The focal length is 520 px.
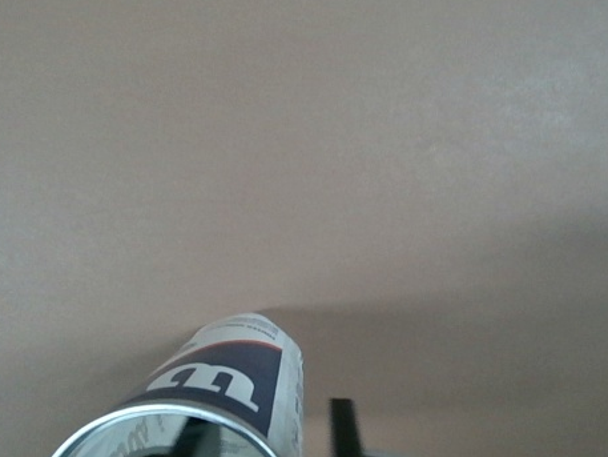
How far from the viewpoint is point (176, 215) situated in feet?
1.117

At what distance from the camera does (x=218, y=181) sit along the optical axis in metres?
0.341

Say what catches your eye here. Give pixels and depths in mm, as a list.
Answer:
- can (225,387): 156 mm

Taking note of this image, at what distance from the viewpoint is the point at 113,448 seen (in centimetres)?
15.8

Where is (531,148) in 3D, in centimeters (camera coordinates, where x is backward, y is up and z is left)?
(-34.3, 5.3, -15.1)

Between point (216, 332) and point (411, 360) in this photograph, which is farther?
point (411, 360)

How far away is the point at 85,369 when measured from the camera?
0.338 metres

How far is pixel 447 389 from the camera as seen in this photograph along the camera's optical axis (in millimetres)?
339

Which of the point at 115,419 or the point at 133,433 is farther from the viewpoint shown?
the point at 133,433

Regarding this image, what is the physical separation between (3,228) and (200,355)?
221 millimetres

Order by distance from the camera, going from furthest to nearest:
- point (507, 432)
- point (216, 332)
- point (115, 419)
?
point (507, 432), point (216, 332), point (115, 419)

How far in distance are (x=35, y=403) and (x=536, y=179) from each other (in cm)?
36.6

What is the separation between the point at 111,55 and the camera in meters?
0.342

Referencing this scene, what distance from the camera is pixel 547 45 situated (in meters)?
0.344

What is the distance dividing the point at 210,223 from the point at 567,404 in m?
0.268

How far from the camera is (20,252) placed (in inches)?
13.36

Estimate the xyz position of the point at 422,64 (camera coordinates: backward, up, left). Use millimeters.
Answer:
(-343, 107, -78)

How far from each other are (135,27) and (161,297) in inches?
7.01
